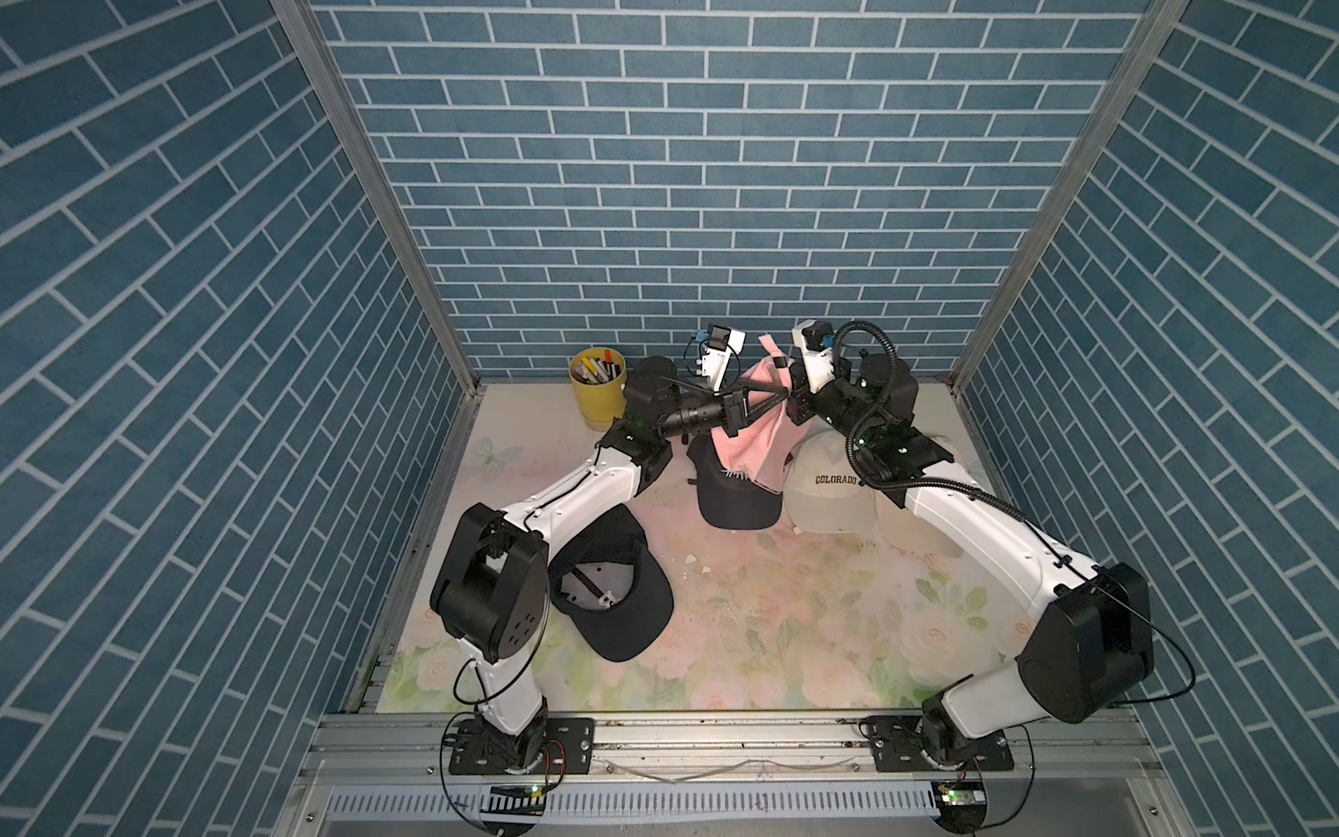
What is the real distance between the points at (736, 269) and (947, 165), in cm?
40.6
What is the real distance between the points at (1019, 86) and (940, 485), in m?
0.682
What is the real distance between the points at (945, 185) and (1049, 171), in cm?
17.8
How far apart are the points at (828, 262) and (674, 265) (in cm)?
31.0
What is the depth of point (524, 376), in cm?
126.7
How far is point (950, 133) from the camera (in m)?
0.850
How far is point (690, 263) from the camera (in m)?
1.028
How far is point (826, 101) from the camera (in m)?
0.804
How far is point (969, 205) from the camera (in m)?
0.938
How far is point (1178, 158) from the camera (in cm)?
71.3
